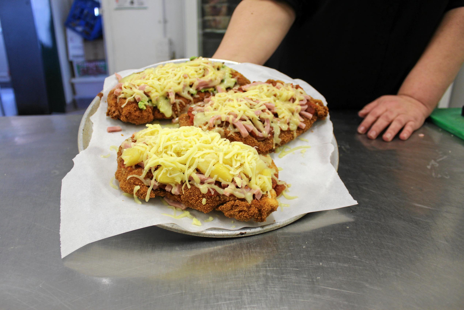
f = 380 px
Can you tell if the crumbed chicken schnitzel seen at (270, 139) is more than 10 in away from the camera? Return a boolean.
True
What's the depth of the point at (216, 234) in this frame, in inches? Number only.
16
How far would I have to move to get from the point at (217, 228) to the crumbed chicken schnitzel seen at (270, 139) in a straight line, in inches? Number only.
7
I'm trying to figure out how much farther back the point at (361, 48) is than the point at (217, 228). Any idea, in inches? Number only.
14
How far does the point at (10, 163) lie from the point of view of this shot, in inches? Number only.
22
